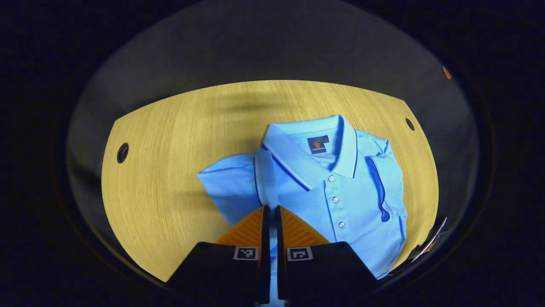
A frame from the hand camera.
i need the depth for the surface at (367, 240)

About 15.7 centimeters.

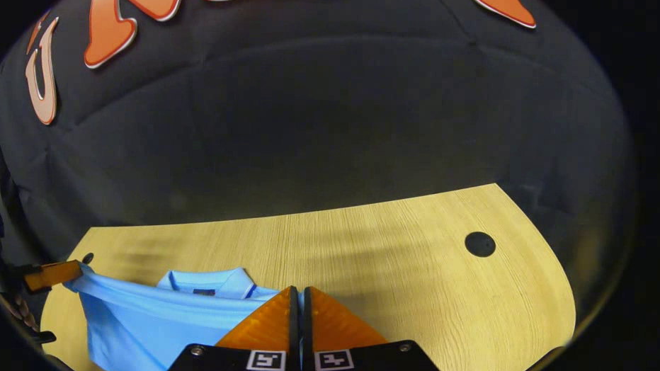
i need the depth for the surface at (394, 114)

About 24.5 centimeters.

